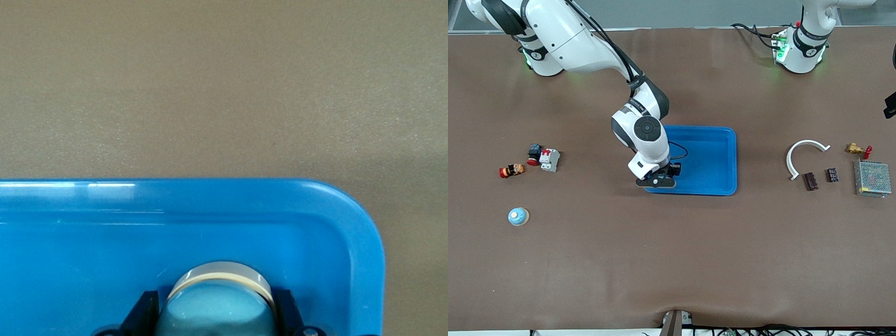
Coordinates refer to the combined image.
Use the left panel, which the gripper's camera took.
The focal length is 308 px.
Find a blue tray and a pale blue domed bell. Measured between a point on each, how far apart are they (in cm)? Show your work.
Blue tray: pixel (330, 230), depth: about 12.9 cm
Pale blue domed bell: pixel (217, 325), depth: about 12.5 cm
Gap in the image plane: about 6.1 cm
Depth gap = 12.9 - 12.5 = 0.4 cm
Total distance = sqrt(gap in the image plane^2 + depth gap^2) = sqrt(6.1^2 + 0.4^2) = 6.1 cm
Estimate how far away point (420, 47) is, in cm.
14.4
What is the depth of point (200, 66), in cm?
15.0
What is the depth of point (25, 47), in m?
0.154
